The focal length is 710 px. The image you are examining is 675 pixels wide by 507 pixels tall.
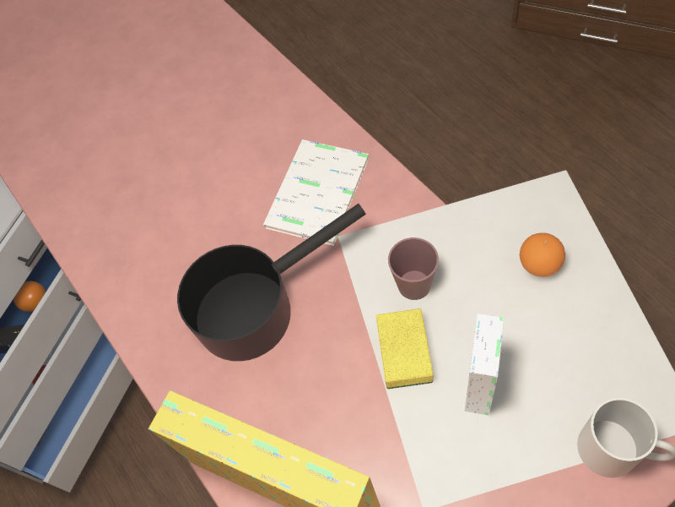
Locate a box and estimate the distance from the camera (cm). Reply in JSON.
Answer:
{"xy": [484, 363], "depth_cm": 93.4}

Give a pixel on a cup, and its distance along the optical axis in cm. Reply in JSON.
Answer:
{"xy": [413, 266], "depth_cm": 119.7}

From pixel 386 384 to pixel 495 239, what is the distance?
0.33 metres

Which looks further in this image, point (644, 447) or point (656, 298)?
point (656, 298)

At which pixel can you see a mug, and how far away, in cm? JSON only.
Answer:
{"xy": [620, 438], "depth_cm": 103.4}

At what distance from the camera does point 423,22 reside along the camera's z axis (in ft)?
8.50

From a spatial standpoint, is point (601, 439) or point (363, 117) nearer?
point (601, 439)

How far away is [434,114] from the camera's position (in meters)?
2.38

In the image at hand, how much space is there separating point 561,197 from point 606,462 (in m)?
0.48

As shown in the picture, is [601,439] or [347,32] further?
[347,32]

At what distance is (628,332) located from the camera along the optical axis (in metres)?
1.11

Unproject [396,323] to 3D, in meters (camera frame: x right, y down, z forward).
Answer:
(0.095, 0.111, 1.128)

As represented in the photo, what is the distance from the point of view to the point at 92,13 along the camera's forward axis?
5.340 feet

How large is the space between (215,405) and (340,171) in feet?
1.57

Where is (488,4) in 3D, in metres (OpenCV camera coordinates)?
(0.555, -0.910, 2.595)

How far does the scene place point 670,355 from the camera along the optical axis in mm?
1892

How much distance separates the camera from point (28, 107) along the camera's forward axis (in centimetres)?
150.7

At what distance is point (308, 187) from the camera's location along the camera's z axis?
4.281ft

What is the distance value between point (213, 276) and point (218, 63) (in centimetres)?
52.7

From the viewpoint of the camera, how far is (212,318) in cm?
120.9

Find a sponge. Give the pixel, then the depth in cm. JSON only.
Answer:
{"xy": [404, 349], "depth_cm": 110.5}
